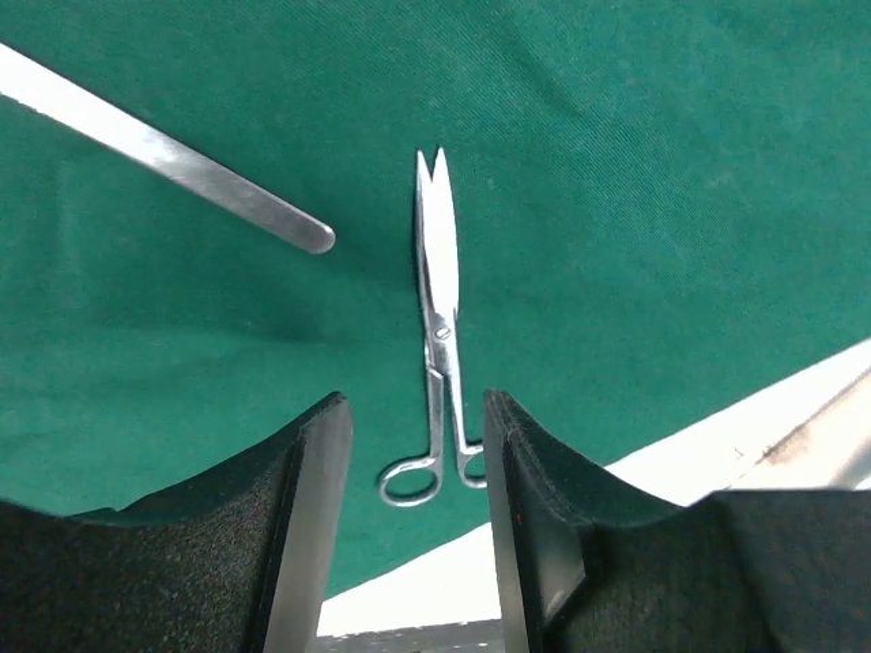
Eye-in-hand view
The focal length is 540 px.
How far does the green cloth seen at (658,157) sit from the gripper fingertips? 10.1 cm.
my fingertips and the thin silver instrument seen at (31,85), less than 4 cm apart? no
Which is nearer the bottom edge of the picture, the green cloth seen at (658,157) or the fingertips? The fingertips.
